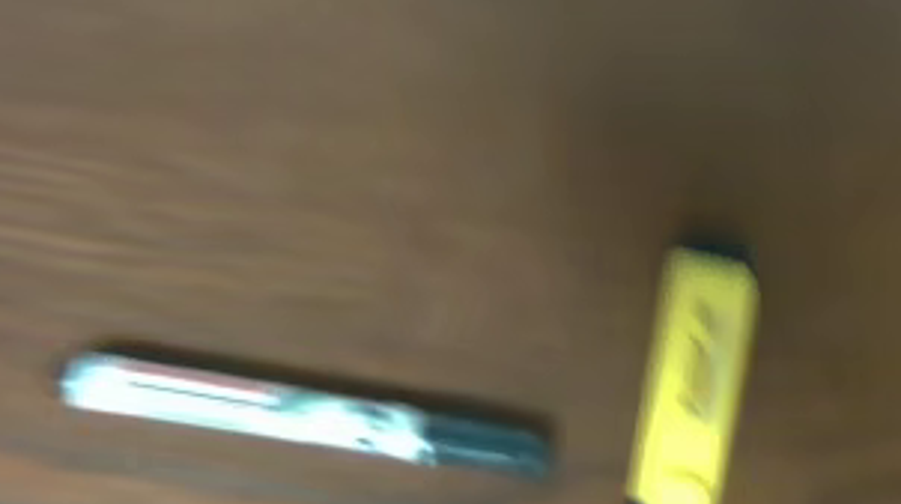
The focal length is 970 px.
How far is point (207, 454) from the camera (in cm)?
27.9
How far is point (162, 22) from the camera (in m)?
0.31
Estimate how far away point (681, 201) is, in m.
0.31
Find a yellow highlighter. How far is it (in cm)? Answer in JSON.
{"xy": [708, 290], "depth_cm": 29.2}
